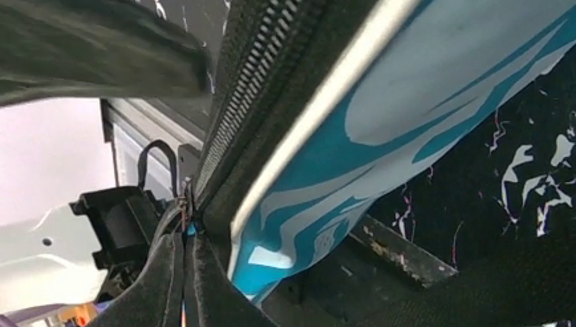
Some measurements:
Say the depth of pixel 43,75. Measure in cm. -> 9.4cm
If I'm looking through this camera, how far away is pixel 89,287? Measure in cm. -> 40.4cm
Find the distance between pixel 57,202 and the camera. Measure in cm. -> 74.3cm
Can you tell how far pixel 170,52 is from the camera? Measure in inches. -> 3.3in
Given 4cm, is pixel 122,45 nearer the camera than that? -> No
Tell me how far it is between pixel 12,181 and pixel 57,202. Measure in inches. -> 2.9in
